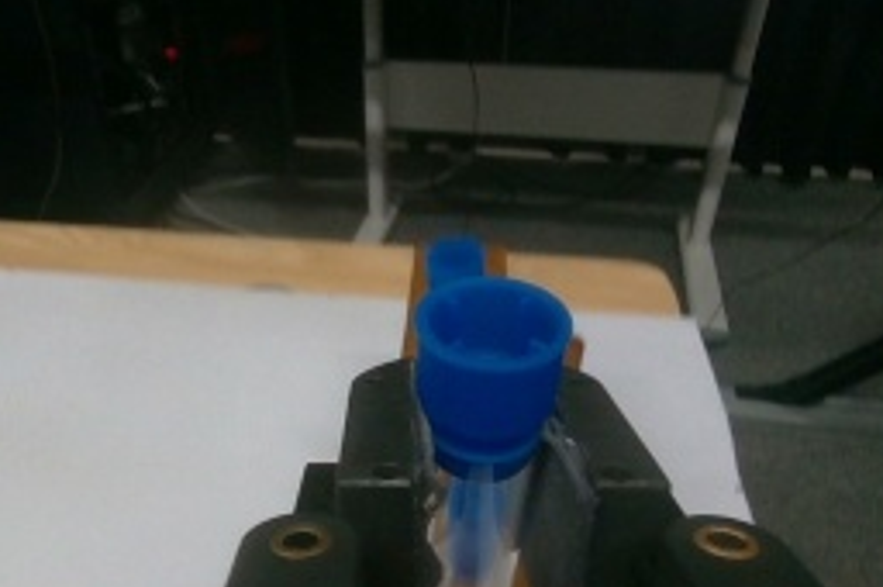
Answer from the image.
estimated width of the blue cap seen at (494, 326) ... 1.5 cm
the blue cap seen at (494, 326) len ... 2.1 cm
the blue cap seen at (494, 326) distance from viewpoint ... 8.6 cm
